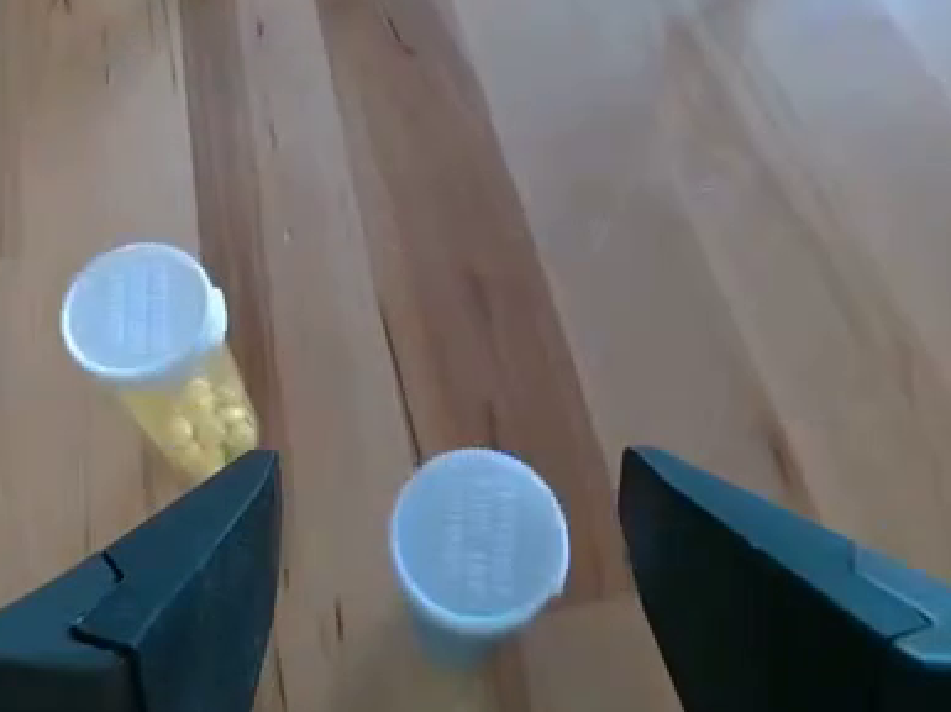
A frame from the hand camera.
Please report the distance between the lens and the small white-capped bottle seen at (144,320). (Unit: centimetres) 13.5 centimetres.
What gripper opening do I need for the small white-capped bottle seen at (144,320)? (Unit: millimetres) 23 millimetres.
